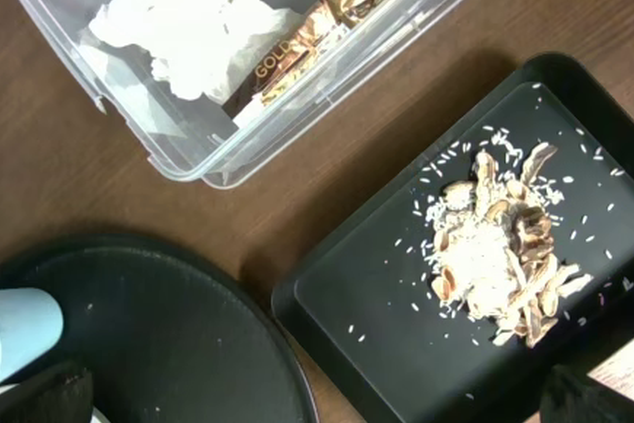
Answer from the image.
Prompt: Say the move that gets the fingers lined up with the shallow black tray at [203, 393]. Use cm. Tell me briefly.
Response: Approximately 9.4 centimeters left and 23.0 centimeters down.

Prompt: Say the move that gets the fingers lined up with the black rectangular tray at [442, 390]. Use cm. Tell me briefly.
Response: Approximately 9.9 centimeters right and 20.7 centimeters down.

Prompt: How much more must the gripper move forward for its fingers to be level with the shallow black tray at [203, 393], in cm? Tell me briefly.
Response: Close to 22.6 centimeters.

